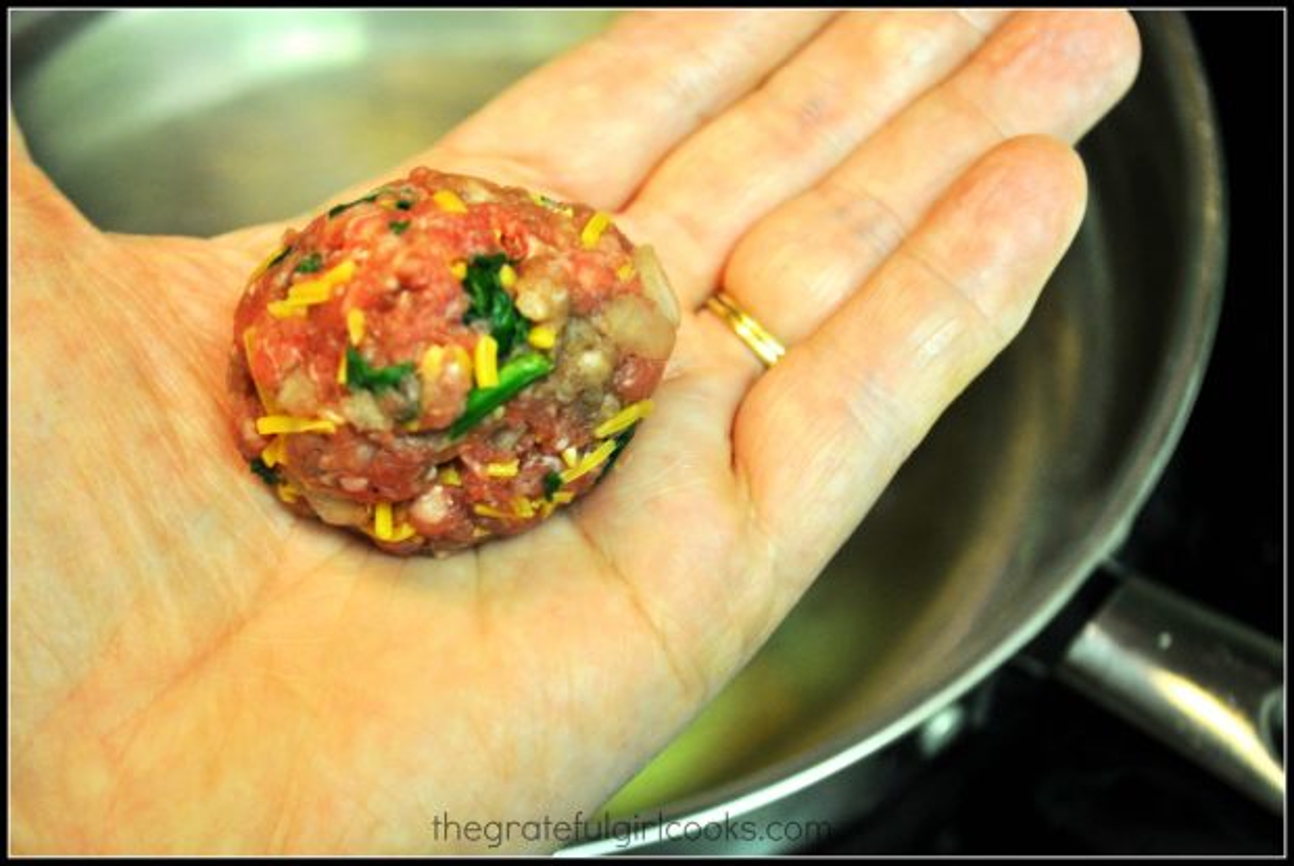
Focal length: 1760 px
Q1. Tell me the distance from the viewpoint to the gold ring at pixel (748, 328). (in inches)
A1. 9.1 in

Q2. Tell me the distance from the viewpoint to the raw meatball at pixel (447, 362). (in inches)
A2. 7.4 in

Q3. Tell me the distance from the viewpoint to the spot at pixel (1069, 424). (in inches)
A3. 9.6 in

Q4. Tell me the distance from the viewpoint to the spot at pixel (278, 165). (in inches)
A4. 11.5 in

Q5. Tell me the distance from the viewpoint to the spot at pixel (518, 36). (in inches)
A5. 12.1 in

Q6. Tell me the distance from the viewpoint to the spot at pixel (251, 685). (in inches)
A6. 7.7 in

